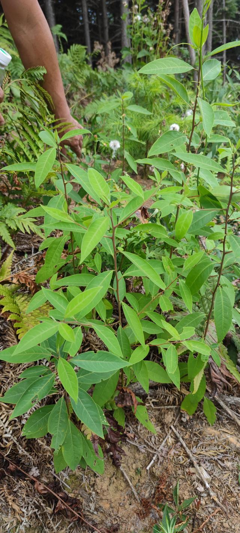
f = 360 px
**Question:** how big is the broad green leaf at column 99, row 361 lengthwise
I need it in cm. No need to be exact. Number only.
**Answer:** 9

**Question:** Could a parallel gripper set to 6 centimetres close around the broad green leaf at column 99, row 361? Return a boolean.
**Answer:** true

**Question:** Pick the nearer of the fallen stick at column 199, row 471 and the broad green leaf at column 99, row 361.
**Answer:** broad green leaf

**Question:** For this image, determine the depth of the reddish-brown stem at column 223, row 255. I need it in cm. No need to be exact. Number only.
**Answer:** 68

